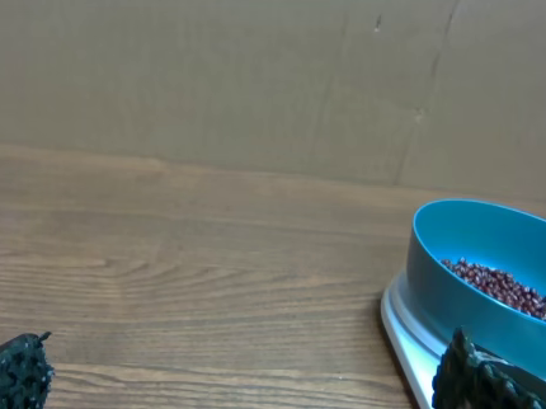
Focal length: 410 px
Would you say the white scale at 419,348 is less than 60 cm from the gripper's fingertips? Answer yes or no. yes
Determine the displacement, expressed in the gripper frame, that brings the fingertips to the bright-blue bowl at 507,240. 23.8 cm to the right, 11.8 cm down, 26.0 cm forward
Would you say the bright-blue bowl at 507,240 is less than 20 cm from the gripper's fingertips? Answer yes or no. no
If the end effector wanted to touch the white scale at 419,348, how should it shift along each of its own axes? 12.9 cm to the right, 15.9 cm down, 16.5 cm forward
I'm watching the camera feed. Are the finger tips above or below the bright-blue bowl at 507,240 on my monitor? below
